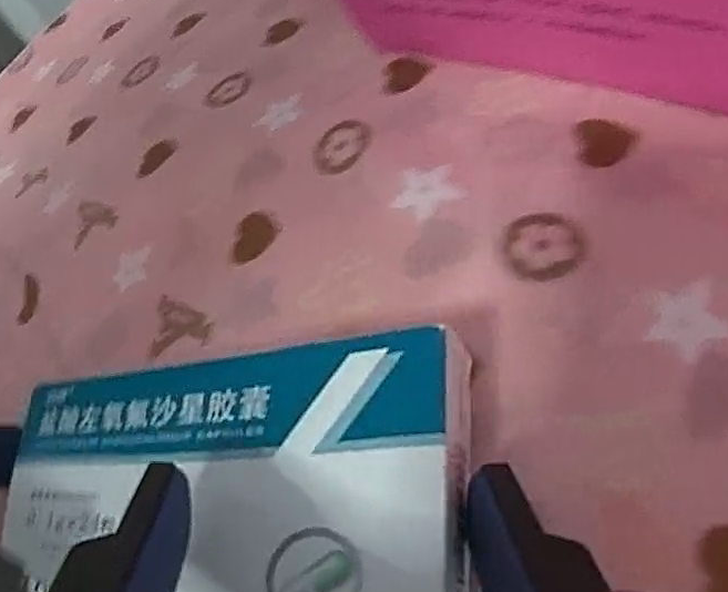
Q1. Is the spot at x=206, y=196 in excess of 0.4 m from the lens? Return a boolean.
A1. False

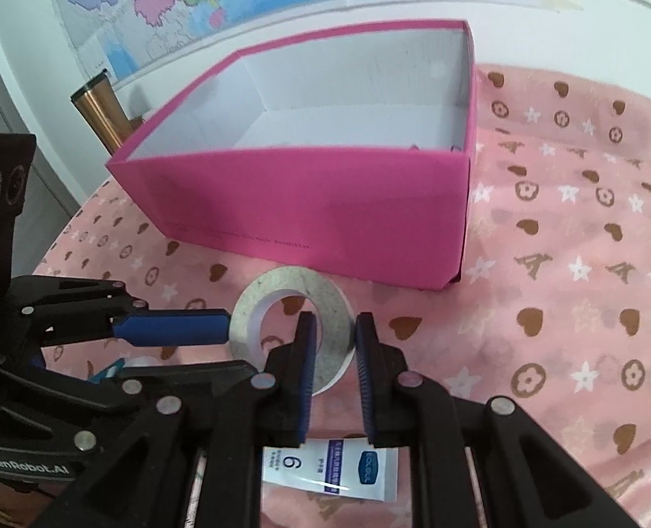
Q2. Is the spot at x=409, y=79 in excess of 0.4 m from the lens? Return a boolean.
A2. False

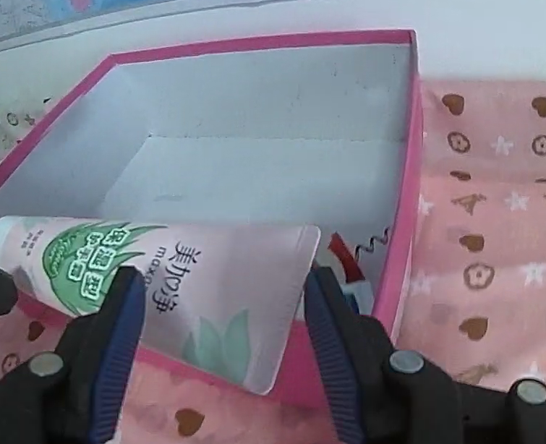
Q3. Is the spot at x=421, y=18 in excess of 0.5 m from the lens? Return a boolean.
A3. False

